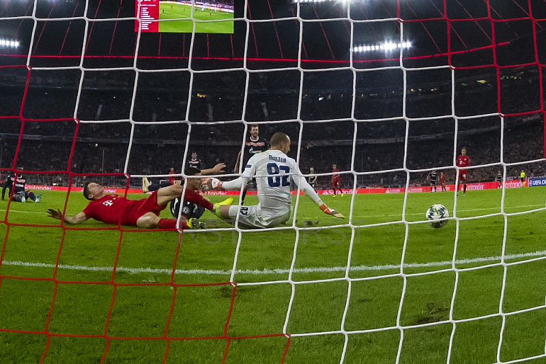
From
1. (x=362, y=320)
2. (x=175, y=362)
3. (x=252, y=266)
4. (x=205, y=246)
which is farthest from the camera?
(x=205, y=246)

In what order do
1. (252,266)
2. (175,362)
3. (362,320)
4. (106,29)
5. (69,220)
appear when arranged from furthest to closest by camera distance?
1. (106,29)
2. (69,220)
3. (252,266)
4. (362,320)
5. (175,362)

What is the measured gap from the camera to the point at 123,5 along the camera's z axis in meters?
21.7

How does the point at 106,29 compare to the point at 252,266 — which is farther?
the point at 106,29

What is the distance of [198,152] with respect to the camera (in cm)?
2492

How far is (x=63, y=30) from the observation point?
22.6 metres

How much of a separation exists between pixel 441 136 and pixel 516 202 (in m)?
13.6

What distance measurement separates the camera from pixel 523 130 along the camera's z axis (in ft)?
71.4

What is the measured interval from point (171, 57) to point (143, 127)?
12.7 feet

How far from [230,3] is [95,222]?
14254 mm

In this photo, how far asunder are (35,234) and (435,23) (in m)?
20.8

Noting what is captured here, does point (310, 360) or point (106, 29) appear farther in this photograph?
point (106, 29)

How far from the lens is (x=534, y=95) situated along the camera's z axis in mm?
21297

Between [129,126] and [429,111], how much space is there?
1515cm

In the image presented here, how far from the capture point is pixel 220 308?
307 centimetres

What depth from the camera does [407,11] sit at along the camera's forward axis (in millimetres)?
22375

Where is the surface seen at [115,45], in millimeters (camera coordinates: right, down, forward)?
(-7952, -6870, 23344)

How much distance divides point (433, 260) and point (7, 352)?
3529 mm

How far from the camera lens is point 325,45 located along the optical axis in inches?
902

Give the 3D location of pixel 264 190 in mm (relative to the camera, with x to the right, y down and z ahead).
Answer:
(-96, 100, 5215)

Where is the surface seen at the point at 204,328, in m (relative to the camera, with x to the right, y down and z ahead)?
(-0.41, 0.87, 2.77)

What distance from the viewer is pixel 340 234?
5996mm

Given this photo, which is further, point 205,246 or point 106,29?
point 106,29
